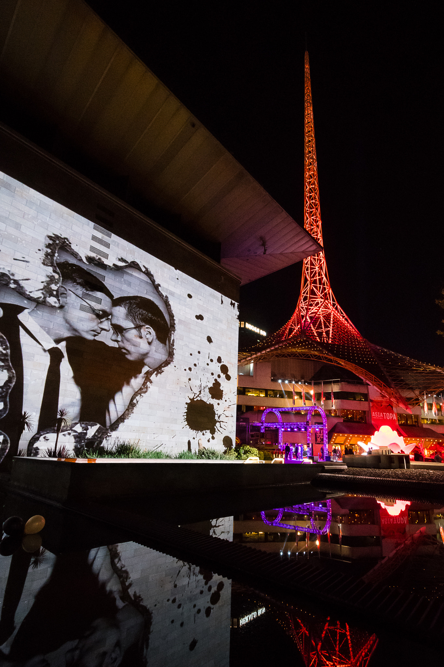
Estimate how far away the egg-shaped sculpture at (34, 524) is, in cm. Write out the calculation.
Endpoints: (25, 524), (44, 524)
True span ≈ 23.3 cm
Span in the image = 44 - 25 = 19 px
Focal length ≈ 360 px
Depth = focal length * true span / span in the image = 360 * 23.3 / 19 = 441.5 cm
